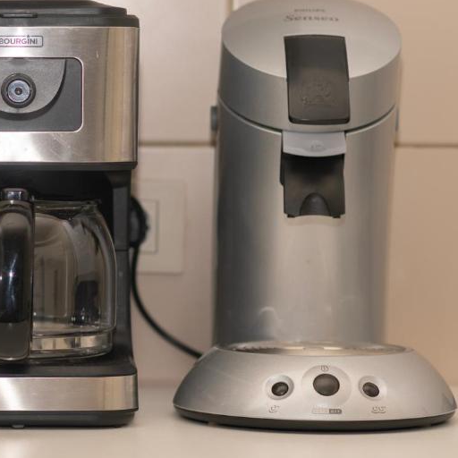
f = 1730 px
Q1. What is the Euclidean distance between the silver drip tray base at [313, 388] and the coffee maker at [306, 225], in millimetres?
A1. 150 millimetres

